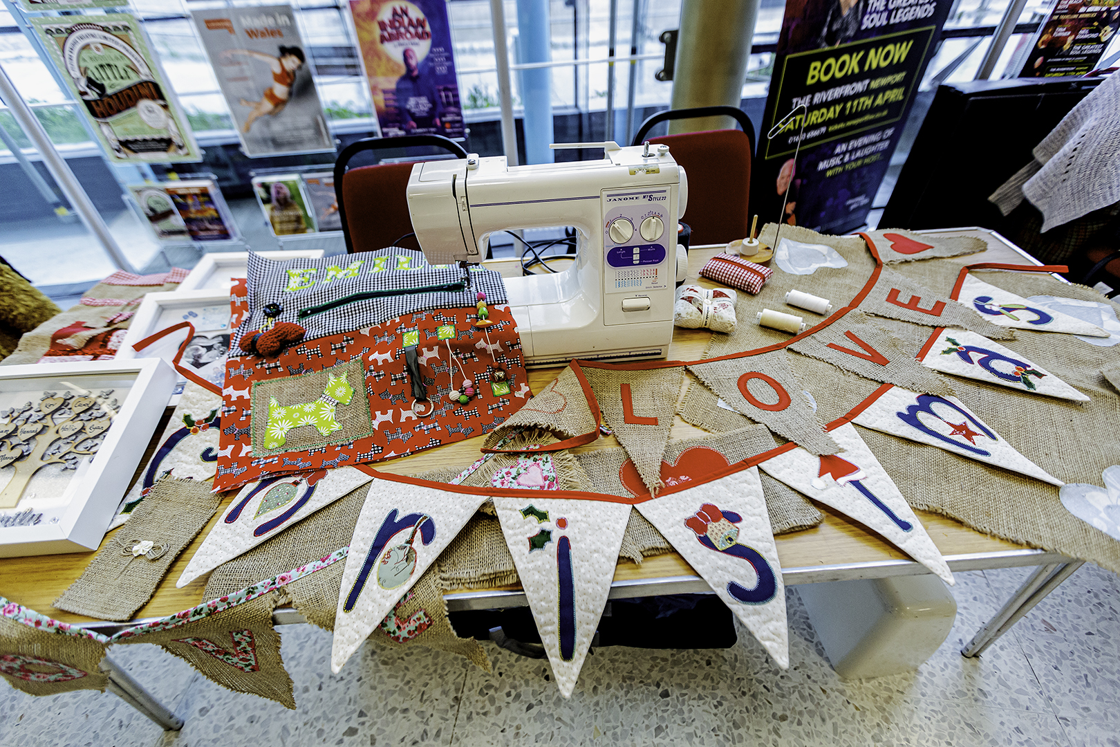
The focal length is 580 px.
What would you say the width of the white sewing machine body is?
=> approximately 15.0 inches
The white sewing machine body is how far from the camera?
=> approximately 30.3 inches
